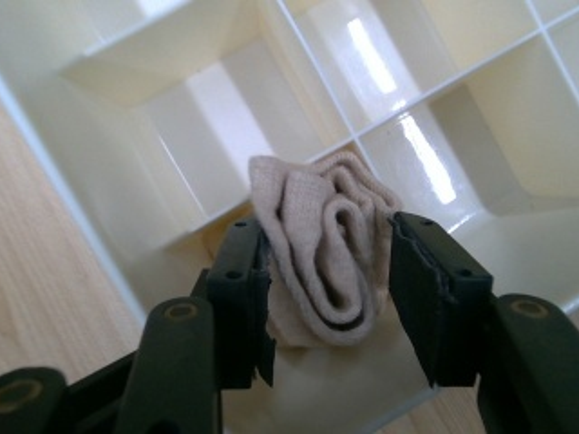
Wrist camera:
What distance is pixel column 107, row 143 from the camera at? 0.120 meters
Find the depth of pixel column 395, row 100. 0.160 meters
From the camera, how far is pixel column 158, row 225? 0.126 meters
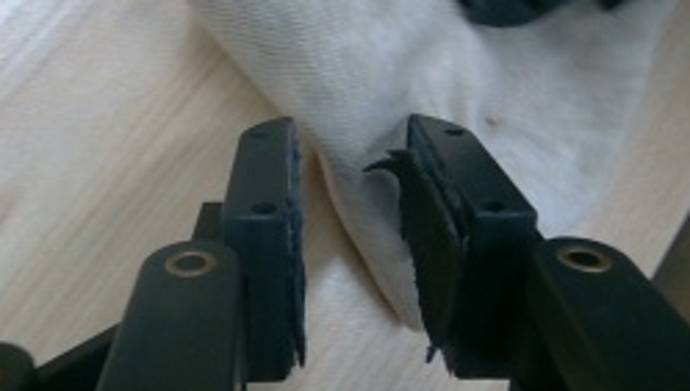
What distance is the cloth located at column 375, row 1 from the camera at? 0.096 meters
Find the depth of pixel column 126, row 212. 0.114 meters
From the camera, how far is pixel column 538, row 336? 0.073 meters
